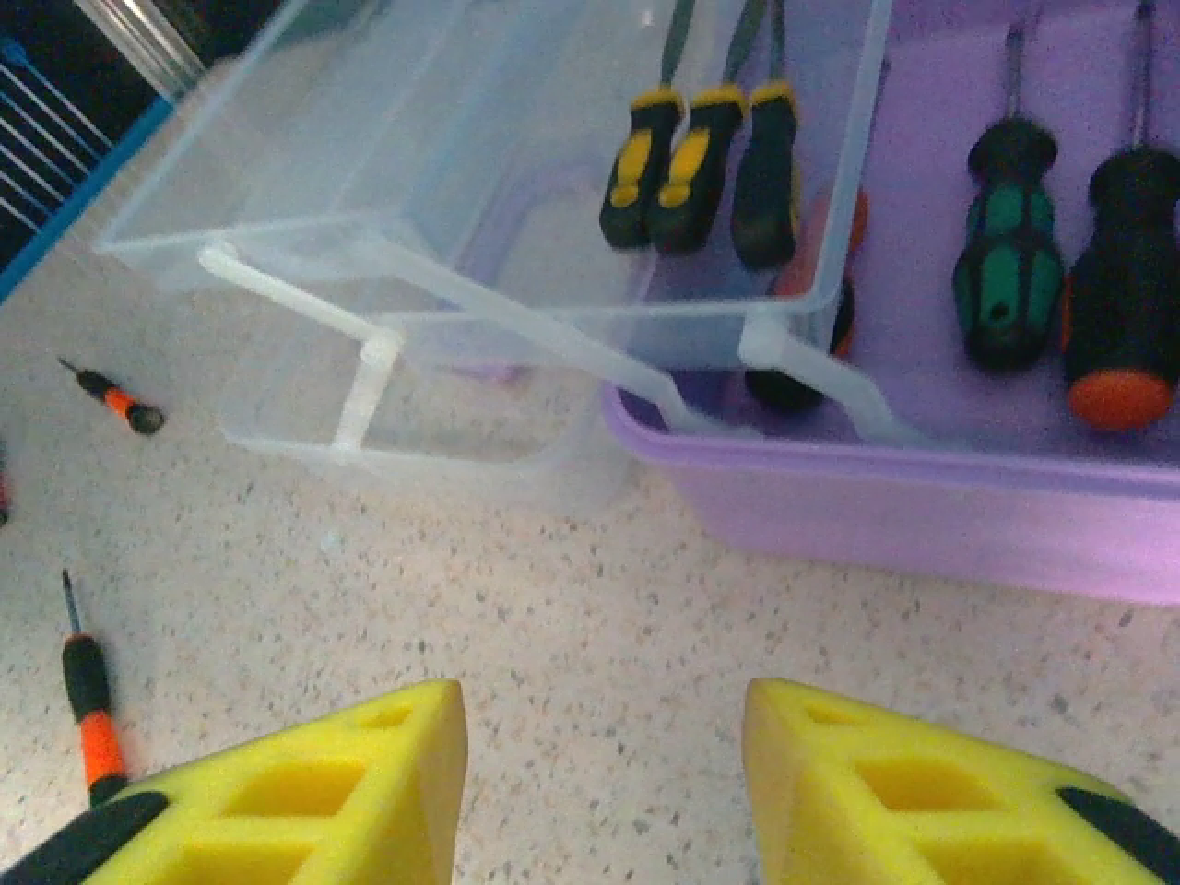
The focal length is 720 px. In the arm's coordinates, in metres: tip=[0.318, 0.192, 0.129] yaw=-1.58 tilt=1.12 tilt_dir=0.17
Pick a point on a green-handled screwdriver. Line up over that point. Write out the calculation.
Green-handled screwdriver: at (1005, 259)
Where the gripper would land: (763, 843)
Gap right in the picture ≈ 0.098 m
Gap up in the picture ≈ 0.143 m
Picture right, in the arm's axes = (cos(yaw), sin(yaw)) = (cos(-1.58), sin(-1.58)) = (-0.009, -1.000)
Picture up, in the arm's axes = (-sin(yaw), cos(yaw)) = (1.000, -0.009)
Move = gap right × picture right + gap up × picture up = 0.098 × (-0.009, -1.000) + 0.143 × (1.000, -0.009) = (0.142, -0.099) m
Goal = tip + move = (0.318, 0.192) + (0.142, -0.099) = (0.460, 0.093) m
Distance to move = √(0.142² + (-0.099)²) = 0.173 m
Lined up to begin with (within 0.02 m)? 0.173 ≥ 0.02, so no
